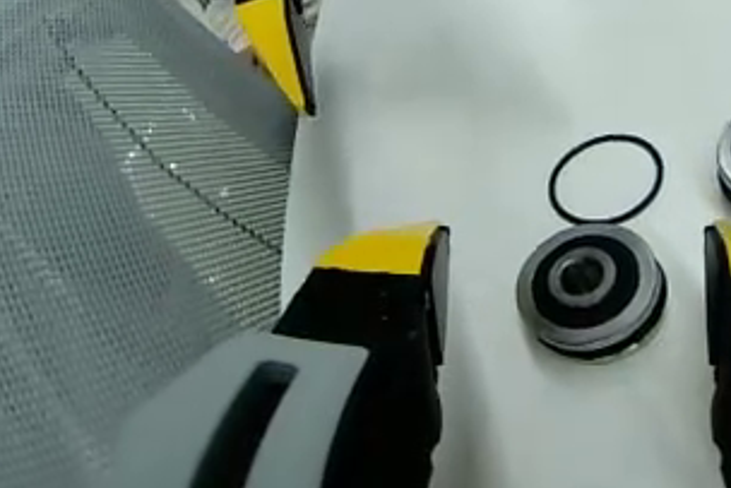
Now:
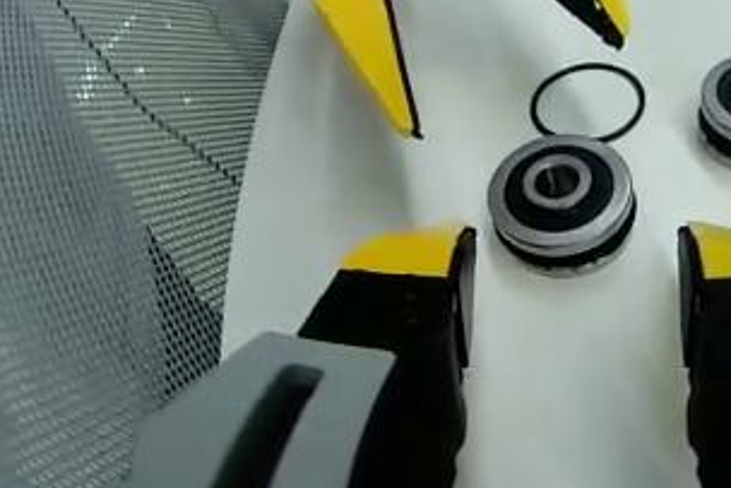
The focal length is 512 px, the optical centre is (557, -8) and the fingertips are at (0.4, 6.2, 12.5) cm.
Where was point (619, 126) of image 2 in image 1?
[639, 199]
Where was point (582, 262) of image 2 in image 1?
[615, 351]
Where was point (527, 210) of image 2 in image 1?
[556, 308]
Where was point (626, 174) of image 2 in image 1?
[650, 255]
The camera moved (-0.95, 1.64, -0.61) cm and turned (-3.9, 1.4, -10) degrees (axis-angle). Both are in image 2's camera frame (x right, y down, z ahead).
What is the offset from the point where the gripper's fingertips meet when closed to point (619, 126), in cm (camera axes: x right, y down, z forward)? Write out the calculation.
In image 1: (639, 199)
Lens distortion: too large to triangulate
Depth by eye ≈ 17.9 cm
Right of the camera = (x − centre x) × depth / focal length = (619 − 557) × 17.9 / 512 = 2.2 cm
Down from the camera = (y − centre y) × depth / focal length = (126 − (-8)) × 17.9 / 512 = 4.7 cm
From the fingertips = (right, down, depth) − fingertips = (2.2, 4.7, 17.9) − (0.4, 6.2, 12.5) = (1.8, -1.5, 5.4) cm
Between the fingers? no
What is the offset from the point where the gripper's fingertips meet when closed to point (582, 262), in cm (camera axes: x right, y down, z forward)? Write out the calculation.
In image 1: (615, 351)
Lens distortion: too large to triangulate
Depth by eye ≈ 12.8 cm
Right of the camera ≈ 0.7 cm
Down from the camera ≈ 7.5 cm
From the fingertips = (right, down, depth) − fingertips = (0.7, 7.5, 12.8) − (0.4, 6.2, 12.5) = (0.3, 1.3, 0.3) cm
Between the fingers? maybe
